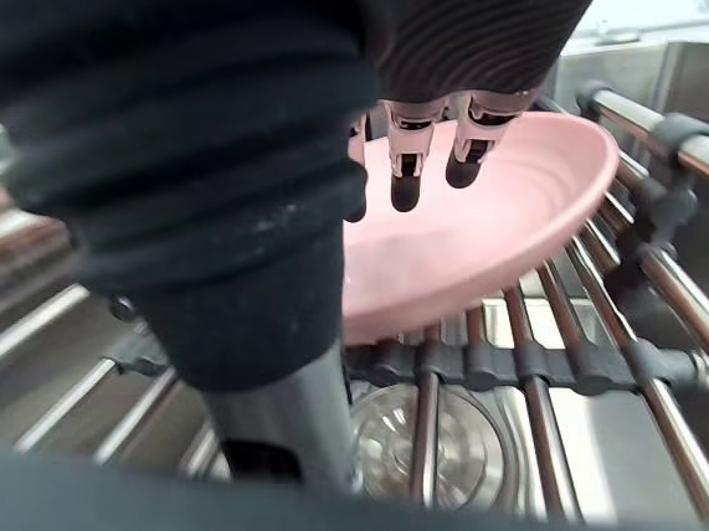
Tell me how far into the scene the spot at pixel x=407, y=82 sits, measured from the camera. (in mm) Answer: around 90 millimeters
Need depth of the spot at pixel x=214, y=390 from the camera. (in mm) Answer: around 61 millimeters
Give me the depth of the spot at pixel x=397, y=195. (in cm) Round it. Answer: around 18 centimeters
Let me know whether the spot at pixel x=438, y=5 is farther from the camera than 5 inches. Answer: no
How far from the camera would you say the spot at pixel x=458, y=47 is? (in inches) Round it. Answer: around 3 inches
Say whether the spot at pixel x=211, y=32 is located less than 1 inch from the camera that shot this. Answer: no
